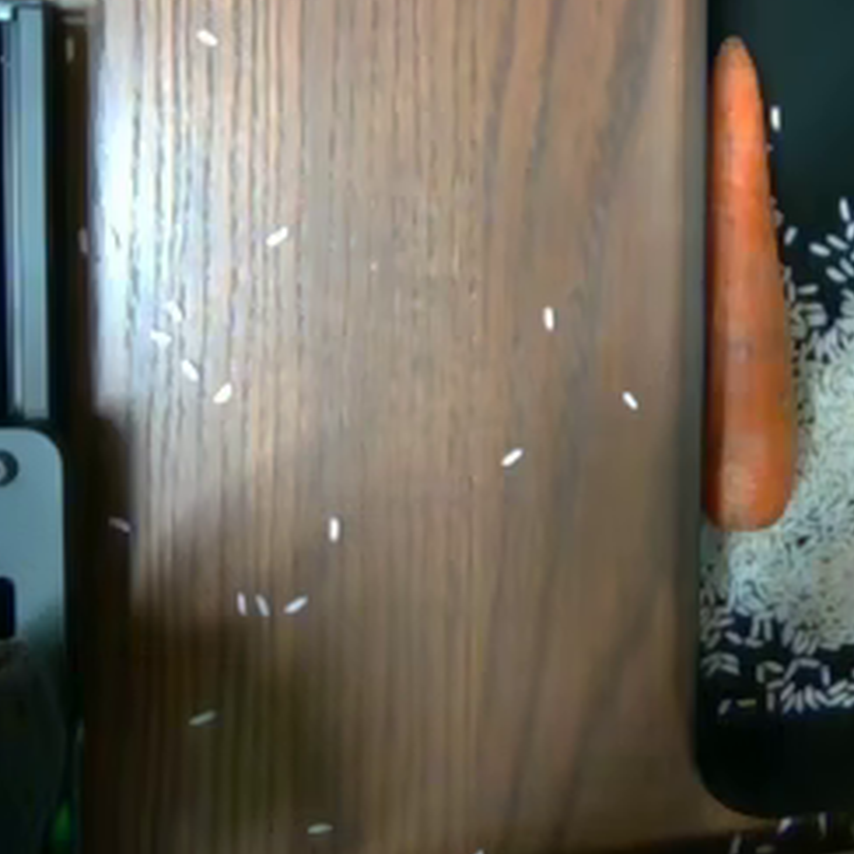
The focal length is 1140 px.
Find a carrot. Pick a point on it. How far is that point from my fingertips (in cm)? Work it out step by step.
Where the fingertips would meet: at (586, 700), depth ≈ 9.5 cm
Carrot: at (754, 393), depth ≈ 31.1 cm
Ahead = object depth − fingertip depth = 31.1 − 9.5 = 21.6 cm
Right of the fingertips ≈ 4.4 cm
Down from the fingertips ≈ -0.7 cm
Distance = √(ahead² + right² + down²) = √(21.6² + 4.4² + (-0.7)²) = 22.1 cm
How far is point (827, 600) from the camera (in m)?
0.346
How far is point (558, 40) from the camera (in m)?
0.319
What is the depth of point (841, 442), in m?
0.342
